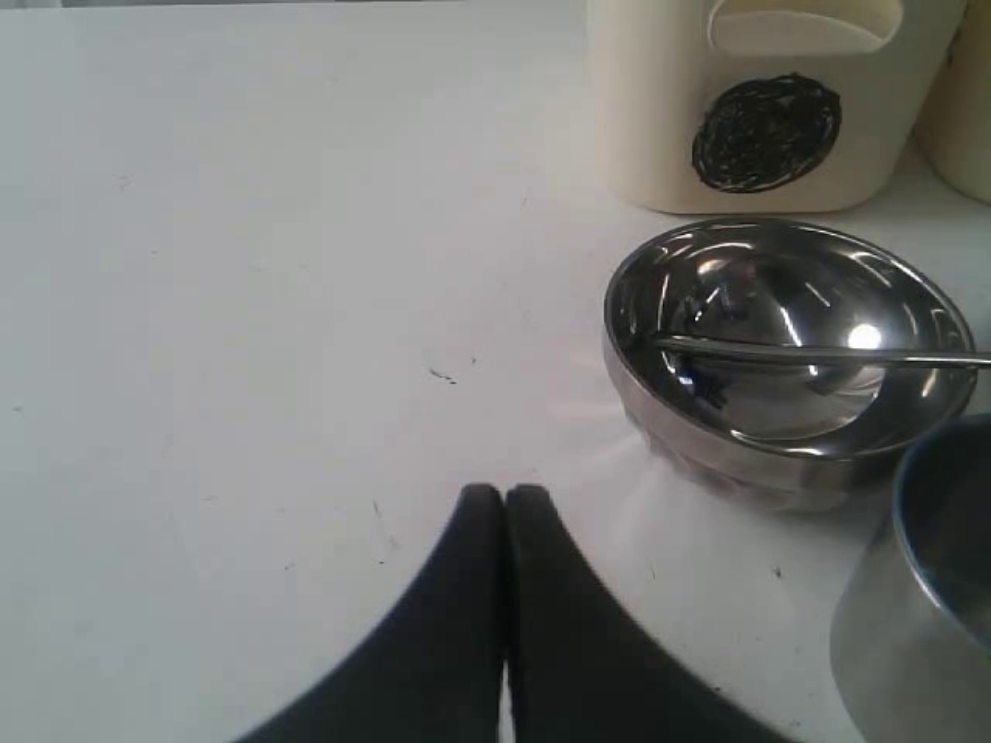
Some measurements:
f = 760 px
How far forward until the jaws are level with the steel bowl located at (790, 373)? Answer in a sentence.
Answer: The steel bowl located at (790, 373) lies ahead of the gripper tips, along the gripper axis, by 145 mm.
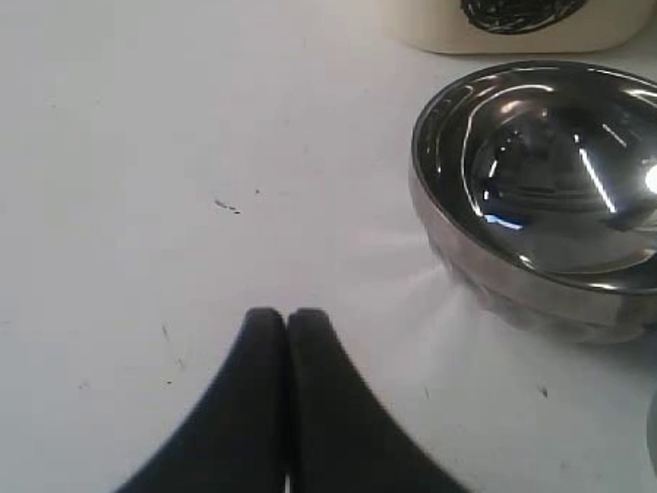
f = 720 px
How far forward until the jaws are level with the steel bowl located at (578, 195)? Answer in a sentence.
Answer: The steel bowl located at (578, 195) lies ahead of the gripper tips, along the gripper axis, by 141 mm.
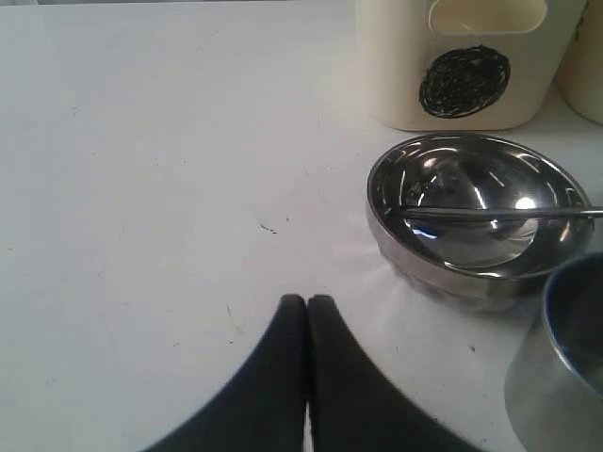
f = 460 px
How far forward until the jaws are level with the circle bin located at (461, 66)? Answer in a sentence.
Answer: The circle bin lies ahead of the gripper tips, along the gripper axis, by 258 mm.
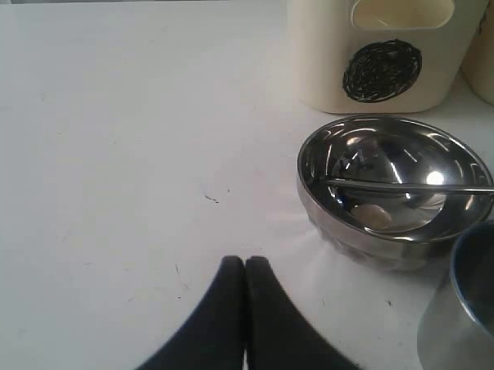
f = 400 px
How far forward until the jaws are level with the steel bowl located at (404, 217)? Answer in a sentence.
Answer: The steel bowl located at (404, 217) lies ahead of the gripper tips, along the gripper axis, by 133 mm.
